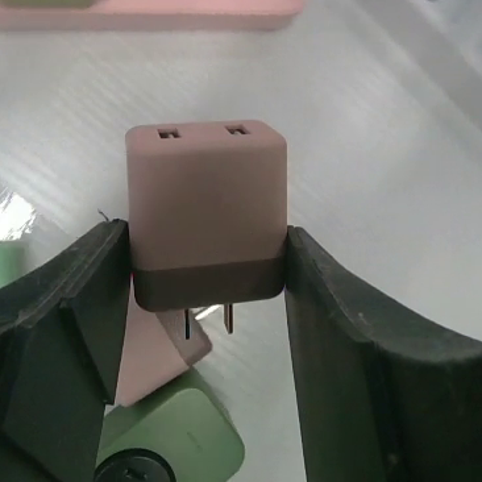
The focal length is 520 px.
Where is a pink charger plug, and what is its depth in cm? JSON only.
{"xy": [207, 198], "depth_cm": 12.3}
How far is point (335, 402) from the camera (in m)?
0.076
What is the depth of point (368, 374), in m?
0.058
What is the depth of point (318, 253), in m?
0.115
